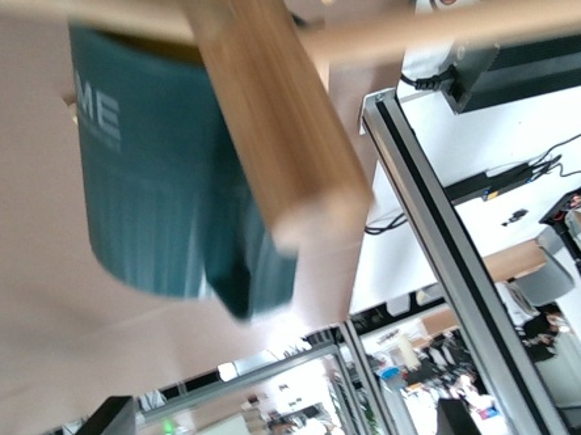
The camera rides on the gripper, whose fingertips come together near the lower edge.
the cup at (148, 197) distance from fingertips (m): 0.086
